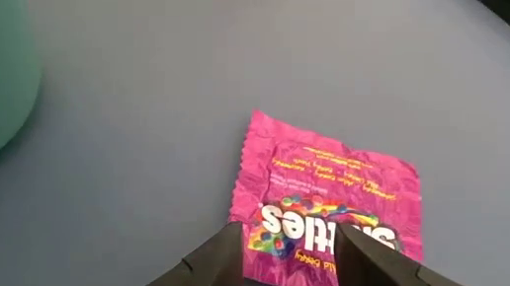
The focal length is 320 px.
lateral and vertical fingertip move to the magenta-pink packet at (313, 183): 1 cm right, 1 cm up
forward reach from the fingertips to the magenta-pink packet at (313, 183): 3 cm
